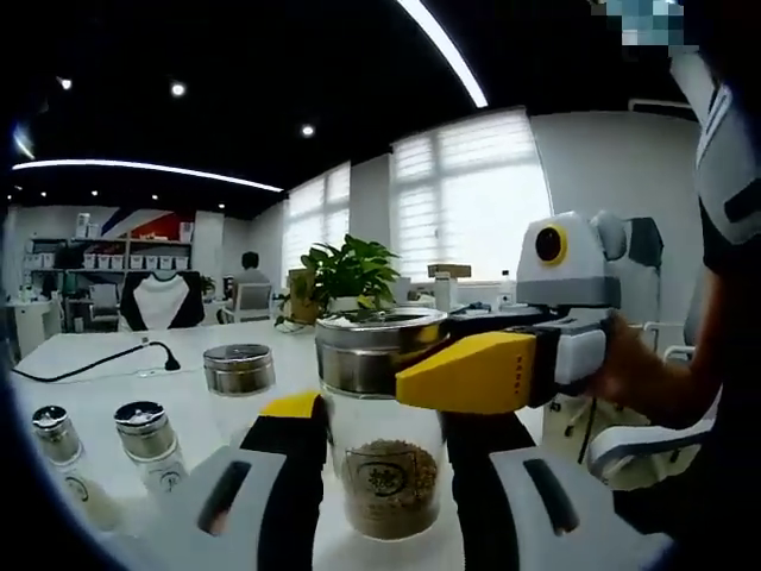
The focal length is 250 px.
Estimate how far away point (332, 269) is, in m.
0.894
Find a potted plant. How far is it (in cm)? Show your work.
Position in the image: (347, 278)
Edges: (291, 283), (390, 266)
Apparent size = sqrt((390 - 291)**2 + (283 - 266)**2) = 100 px
Physical size ~ 37.0 cm
Distance from the camera = focal length * physical size / apparent size = 250 * 37.0 / 100 = 92.5 cm
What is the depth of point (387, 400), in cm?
7.7
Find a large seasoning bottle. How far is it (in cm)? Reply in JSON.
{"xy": [387, 443], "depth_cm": 7.7}
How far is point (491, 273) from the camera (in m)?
2.151
